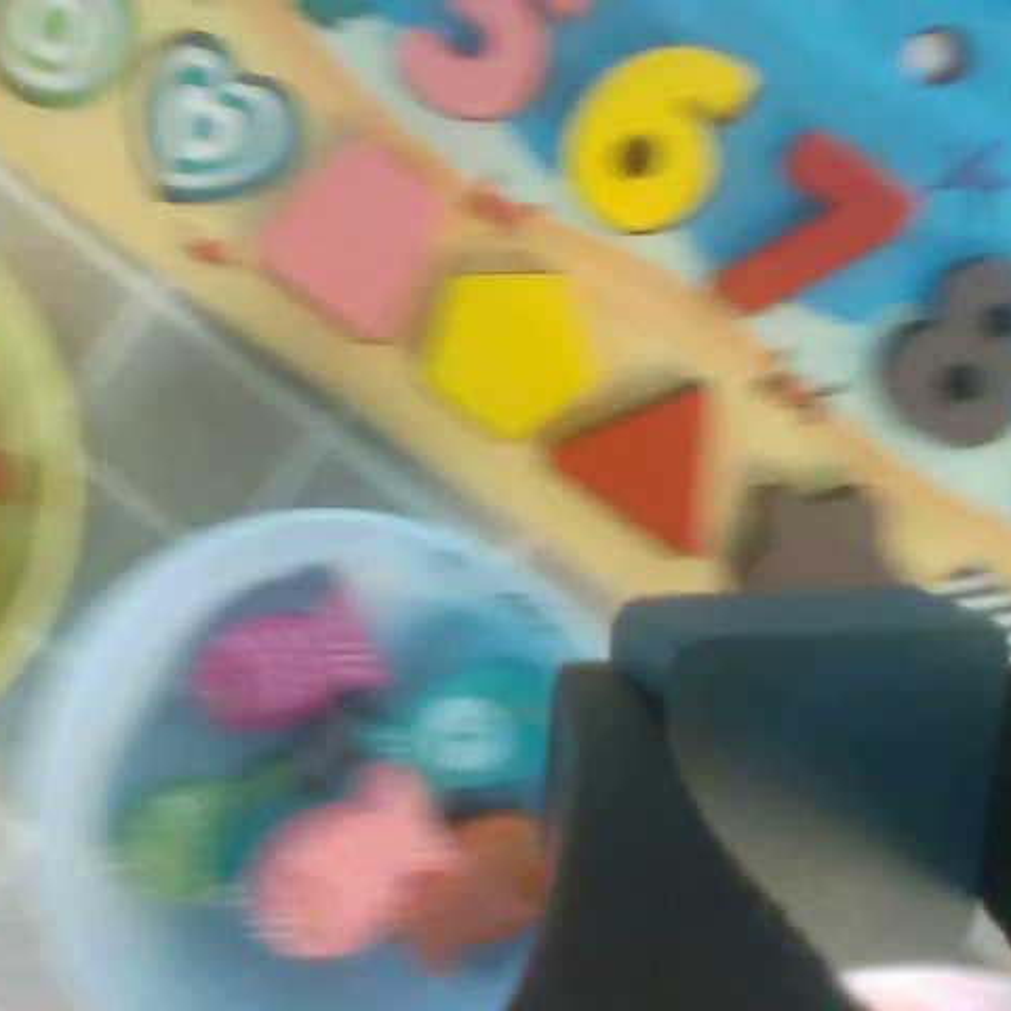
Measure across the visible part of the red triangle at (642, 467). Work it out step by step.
Physical size ≈ 3.1 cm
Edges: (556, 465), (703, 470)
Size in pixels = √((703 − 556)² + (470 − 465)²) = 147 px
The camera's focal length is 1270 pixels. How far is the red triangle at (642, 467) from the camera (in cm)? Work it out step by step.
Depth = focal length × physical size / size in pixels = 1270 × 3.1 / 147 = 26.8 cm
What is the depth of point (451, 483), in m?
0.277
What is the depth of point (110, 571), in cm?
28.6
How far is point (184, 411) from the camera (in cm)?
28.3
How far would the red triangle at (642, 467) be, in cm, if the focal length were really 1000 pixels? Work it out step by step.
Depth = focal length × physical size / size in pixels = 1000 × 3.1 / 147 = 21.1 cm
